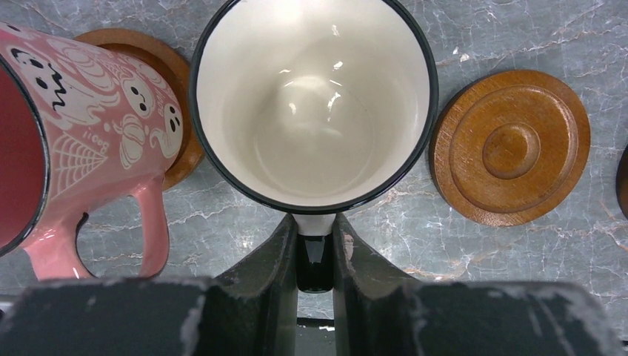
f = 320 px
If you swept your gaze across the photo from one side edge to the other, which edge, right or left, should you start from to reach the orange-brown coaster seen at [509, 150] as late as possible? left
Should the camera pan left to bring the orange-brown coaster seen at [509, 150] to the centre of the shot? no
Would a gripper nudging the pink mug seen at [92, 133] straight to the image's vertical midline push it right or left? right
